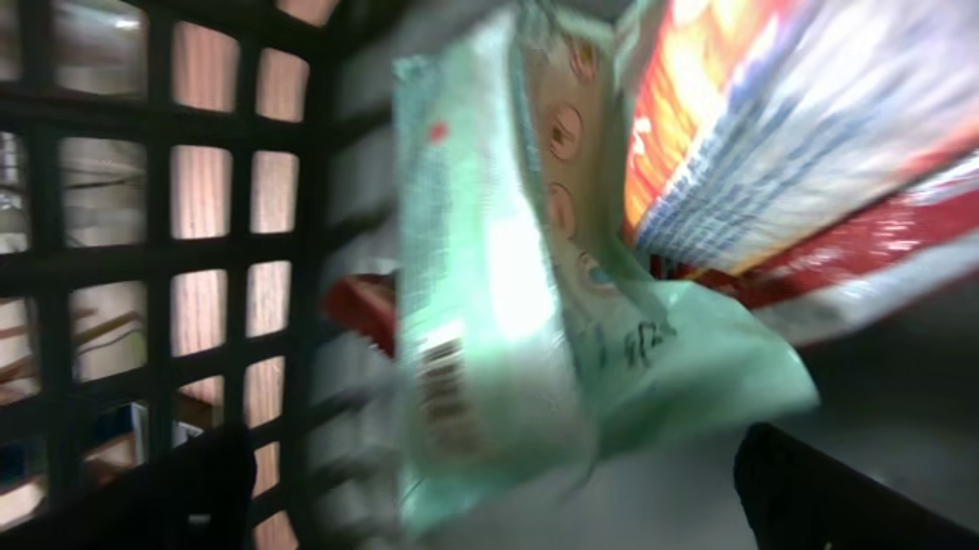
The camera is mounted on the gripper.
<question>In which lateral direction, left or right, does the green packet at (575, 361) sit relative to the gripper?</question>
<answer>right</answer>
